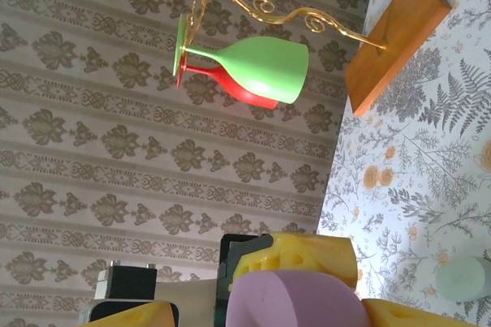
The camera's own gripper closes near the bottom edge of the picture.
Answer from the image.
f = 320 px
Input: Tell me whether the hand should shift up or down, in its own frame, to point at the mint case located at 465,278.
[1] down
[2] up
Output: [1] down
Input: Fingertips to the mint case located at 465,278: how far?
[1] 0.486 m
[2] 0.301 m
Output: [2] 0.301 m
